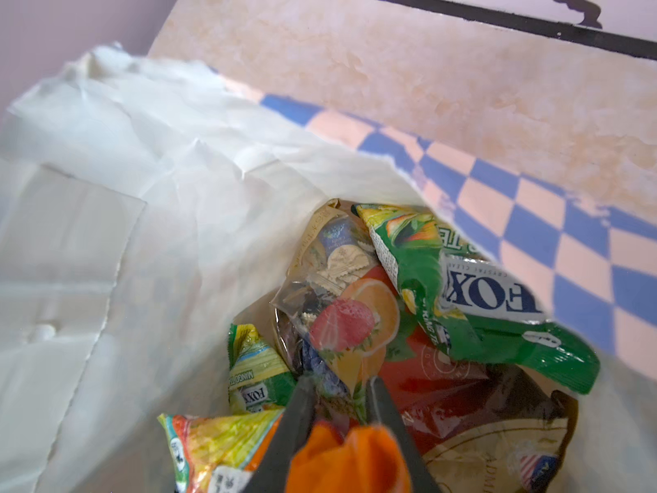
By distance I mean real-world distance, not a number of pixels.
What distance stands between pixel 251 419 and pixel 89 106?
109 millimetres

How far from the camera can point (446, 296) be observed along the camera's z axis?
0.154 metres

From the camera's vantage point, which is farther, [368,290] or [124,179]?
[368,290]

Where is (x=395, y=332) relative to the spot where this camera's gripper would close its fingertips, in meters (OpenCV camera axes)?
(0.038, 0.003, 0.077)

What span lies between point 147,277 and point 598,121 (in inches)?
16.60

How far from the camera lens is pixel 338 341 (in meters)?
0.177

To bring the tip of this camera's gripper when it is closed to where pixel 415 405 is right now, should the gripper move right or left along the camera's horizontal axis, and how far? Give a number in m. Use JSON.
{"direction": "right", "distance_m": 0.051}

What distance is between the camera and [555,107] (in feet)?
0.942

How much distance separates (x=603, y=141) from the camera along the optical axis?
0.888 ft

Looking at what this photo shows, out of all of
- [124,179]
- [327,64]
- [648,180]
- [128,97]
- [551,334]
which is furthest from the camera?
[327,64]

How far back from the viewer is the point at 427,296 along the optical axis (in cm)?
15.2

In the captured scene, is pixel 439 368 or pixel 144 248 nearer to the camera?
pixel 144 248

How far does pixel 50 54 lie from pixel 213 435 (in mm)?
581

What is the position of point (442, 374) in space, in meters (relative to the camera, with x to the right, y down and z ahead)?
(0.073, 0.076, 0.175)

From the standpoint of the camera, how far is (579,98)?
28.3cm

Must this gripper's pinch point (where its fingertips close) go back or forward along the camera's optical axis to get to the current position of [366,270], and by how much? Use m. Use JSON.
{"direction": "forward", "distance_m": 0.095}

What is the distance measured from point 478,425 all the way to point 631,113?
337 mm

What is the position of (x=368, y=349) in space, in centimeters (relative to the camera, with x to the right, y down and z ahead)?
(2.5, 5.9, 17.3)

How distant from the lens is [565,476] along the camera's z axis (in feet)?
0.505

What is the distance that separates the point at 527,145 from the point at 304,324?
296 millimetres

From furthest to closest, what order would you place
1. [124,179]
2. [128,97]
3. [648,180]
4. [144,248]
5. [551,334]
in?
[648,180] > [551,334] > [144,248] > [124,179] > [128,97]

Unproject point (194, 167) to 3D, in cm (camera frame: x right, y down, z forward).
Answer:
(-5.8, -3.2, 12.1)

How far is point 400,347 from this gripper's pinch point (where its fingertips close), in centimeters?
8.7

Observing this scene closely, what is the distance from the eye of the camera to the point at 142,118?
0.092 meters

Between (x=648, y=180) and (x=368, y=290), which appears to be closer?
(x=368, y=290)

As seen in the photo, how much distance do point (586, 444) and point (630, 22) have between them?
42.2 cm

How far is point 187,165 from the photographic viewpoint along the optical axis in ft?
0.390
